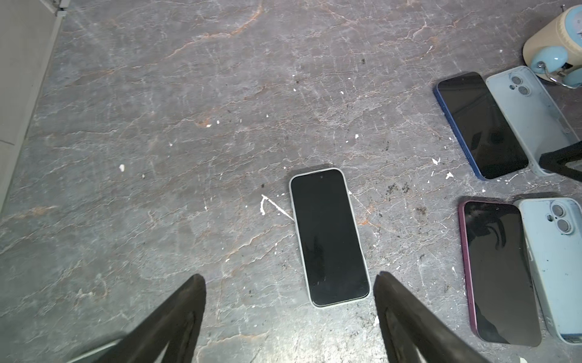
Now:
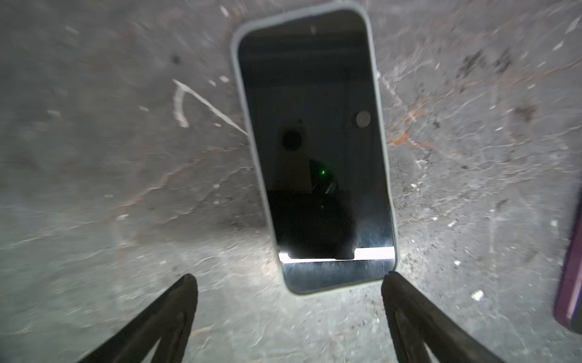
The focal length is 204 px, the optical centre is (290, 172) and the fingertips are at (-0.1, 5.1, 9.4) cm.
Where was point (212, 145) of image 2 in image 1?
[275, 223]
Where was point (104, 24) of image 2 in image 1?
[234, 171]
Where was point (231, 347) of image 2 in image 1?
[278, 348]
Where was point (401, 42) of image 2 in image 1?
[359, 180]
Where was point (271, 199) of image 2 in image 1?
[303, 251]
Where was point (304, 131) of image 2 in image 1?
[320, 215]
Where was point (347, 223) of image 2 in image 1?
[343, 266]
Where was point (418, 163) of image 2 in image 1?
[374, 234]
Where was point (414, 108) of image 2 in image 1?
[369, 207]
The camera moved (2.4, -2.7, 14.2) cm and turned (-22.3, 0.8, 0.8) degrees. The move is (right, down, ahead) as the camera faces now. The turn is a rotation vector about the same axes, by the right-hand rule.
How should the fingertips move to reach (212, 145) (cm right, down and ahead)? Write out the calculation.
Match in image 1: (275, 223)
Lens distortion: small
Without the rotation = (275, 223) rotated by (22.3, -0.8, -0.8) degrees = (273, 143)
Shift in x = 273 − 212 = 61 px
Pixels from centre = 273 − 290 = -17 px
Depth = (focal length × move right − pixels from centre × move ahead) / shift = (204 × 2.4 − (-17) × 14.2) / 61 = (489.6 − (-241.4)) / 61 = 731 / 61 = 12.0 cm
Right of the camera = (x − centre x) × depth / focal length = (212 − 290) × 12.0 / 204 = -4.6 cm
Down from the camera = (y − centre y) × depth / focal length = (145 − 172) × 12.0 / 204 = -1.6 cm
Offset = (right, down, depth) − fingertips = (-4.6, -1.6, 12.0) − (-0.1, 5.1, 9.4) = (-4.5, -6.7, 2.6) cm
If I closed now, would that point be between the fingertips? no
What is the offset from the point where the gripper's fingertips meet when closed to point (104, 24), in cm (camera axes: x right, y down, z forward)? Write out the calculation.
Match in image 1: (234, 171)
Lens distortion: small
Without the rotation = (234, 171) rotated by (22.3, -0.8, -0.8) degrees = (226, 88)
Shift in x = 226 − 104 = 122 px
Pixels from centre = 226 − 290 = -64 px
Depth = (focal length × move right − pixels from centre × move ahead) / shift = (204 × 2.4 − (-64) × 14.2) / 122 = (489.6 − (-908.8)) / 122 = 1398.4 / 122 = 11.5 cm
Right of the camera ≈ -10.5 cm
Down from the camera ≈ -7.9 cm
Offset = (right, down, depth) − fingertips = (-10.5, -7.9, 11.5) − (-0.1, 5.1, 9.4) = (-10.4, -13.0, 2.1) cm
If I closed now, would that point be between the fingertips? no
